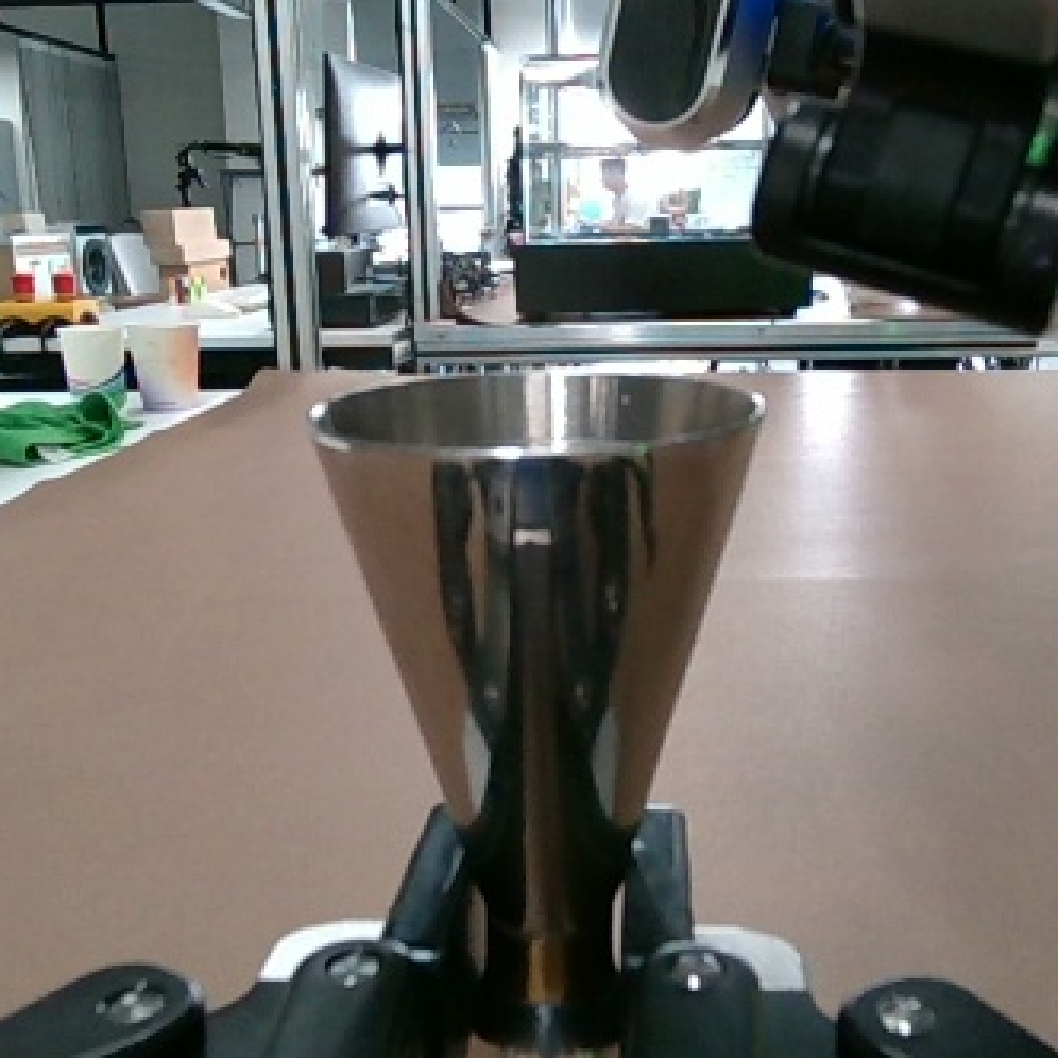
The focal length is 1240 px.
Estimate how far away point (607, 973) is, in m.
0.140
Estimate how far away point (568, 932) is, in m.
0.135
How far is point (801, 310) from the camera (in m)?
2.095
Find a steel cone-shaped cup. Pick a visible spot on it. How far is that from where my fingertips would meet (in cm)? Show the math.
Where the fingertips would meet: at (553, 923), depth ~ 16.4 cm
Steel cone-shaped cup: at (540, 521), depth ~ 11.2 cm
Ahead = object depth - fingertip depth = 11.2 - 16.4 = -5.2 cm
Right of the fingertips ~ 0.2 cm
Down from the fingertips ~ -5.6 cm
Total distance = sqrt(ahead**2 + right**2 + down**2) = sqrt((-5.2)**2 + 0.2**2 + (-5.6)**2) = 7.6 cm
